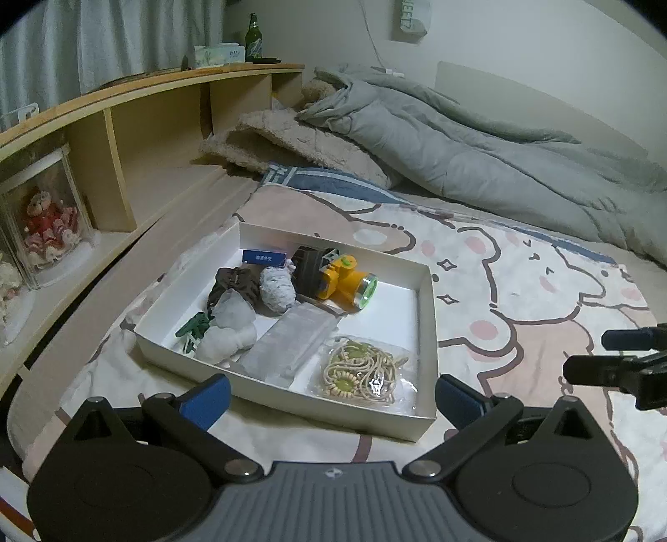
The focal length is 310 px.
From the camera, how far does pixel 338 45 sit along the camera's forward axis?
3.147 feet

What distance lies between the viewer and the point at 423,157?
0.714 metres

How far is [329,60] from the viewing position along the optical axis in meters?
1.012

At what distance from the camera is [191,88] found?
2.614 ft

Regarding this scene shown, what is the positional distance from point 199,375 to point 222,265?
22.3 cm

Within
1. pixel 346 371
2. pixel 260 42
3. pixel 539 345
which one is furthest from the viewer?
pixel 260 42

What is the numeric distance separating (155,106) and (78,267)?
58.9 cm

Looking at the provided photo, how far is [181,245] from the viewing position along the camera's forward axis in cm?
51.6

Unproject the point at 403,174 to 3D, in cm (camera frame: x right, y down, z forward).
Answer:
(18.9, -34.8, 76.6)

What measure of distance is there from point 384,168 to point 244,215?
42.3 centimetres

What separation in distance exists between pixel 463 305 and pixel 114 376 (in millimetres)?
488

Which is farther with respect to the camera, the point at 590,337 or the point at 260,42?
the point at 260,42

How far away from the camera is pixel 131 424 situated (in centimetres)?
7.9

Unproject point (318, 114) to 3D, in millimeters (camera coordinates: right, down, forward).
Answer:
(-35, -453, 642)

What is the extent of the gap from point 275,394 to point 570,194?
0.958 meters

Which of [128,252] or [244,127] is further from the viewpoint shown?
[244,127]

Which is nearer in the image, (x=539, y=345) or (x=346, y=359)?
(x=346, y=359)

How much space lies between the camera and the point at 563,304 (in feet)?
1.552

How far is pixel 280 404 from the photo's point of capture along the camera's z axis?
0.281 m

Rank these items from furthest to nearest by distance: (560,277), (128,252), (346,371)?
(560,277)
(128,252)
(346,371)

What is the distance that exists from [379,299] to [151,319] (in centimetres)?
30.8

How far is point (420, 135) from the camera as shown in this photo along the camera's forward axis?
72.8 cm

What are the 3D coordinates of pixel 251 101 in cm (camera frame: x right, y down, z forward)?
(-28.7, -71.6, 90.1)
